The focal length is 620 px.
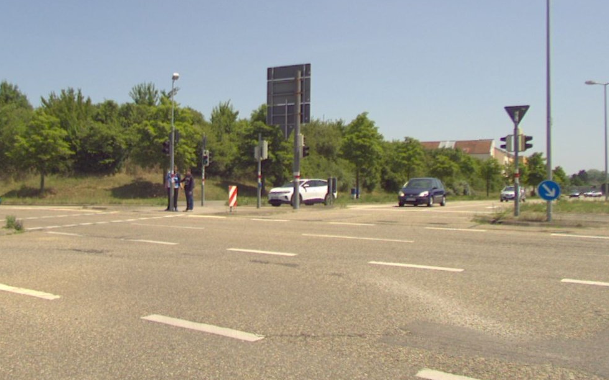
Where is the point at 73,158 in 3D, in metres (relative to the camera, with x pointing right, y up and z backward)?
(-18.45, 2.45, -47.57)

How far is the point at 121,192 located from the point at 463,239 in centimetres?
3402

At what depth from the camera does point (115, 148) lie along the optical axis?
156ft

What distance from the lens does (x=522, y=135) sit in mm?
24591

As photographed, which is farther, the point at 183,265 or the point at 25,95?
the point at 25,95

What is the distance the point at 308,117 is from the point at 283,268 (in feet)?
65.3

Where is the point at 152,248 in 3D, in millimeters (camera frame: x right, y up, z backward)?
(-3118, -1182, -12475)

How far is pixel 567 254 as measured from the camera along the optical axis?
12391mm

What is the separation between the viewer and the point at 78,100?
5088cm

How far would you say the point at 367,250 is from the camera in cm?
1260

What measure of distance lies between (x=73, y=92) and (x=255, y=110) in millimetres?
15594

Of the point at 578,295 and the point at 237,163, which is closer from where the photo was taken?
the point at 578,295

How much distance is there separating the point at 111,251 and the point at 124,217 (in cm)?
1075

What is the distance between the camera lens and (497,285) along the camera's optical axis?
29.1ft

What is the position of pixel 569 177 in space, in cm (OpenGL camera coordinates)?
(743, 36, -1979)

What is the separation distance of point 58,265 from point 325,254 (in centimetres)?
481

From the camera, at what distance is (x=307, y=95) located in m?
29.4

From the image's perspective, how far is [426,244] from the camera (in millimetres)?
13819

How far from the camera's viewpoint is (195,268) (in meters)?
9.79

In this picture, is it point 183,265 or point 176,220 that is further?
point 176,220

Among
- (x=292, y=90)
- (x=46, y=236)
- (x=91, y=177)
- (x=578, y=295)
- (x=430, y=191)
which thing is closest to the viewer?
(x=578, y=295)

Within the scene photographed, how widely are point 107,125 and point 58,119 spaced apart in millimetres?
5324

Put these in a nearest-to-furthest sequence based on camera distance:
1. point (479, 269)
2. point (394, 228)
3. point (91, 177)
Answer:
1. point (479, 269)
2. point (394, 228)
3. point (91, 177)
